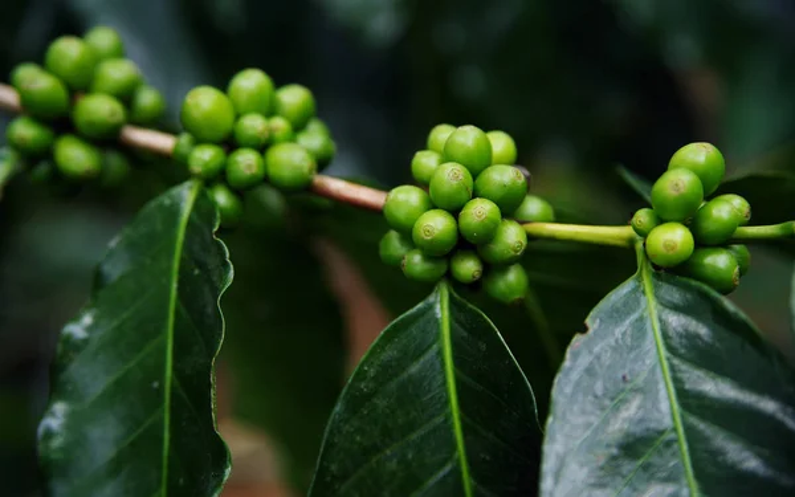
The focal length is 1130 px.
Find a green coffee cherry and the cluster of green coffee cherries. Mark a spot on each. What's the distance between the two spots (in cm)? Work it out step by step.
Green coffee cherry: at (713, 268), depth ≈ 25.1 cm
Cluster of green coffee cherries: at (464, 214), depth ≈ 25.5 cm
Offset in the image plane ≈ 5.7 cm
Depth offset = 25.5 − 25.1 = 0.4 cm
Distance = √(offset in the image plane² + depth offset²) = √(5.7² + 0.4²) = 5.7 cm
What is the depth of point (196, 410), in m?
0.255
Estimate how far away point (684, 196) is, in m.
0.243
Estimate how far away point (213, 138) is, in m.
0.285
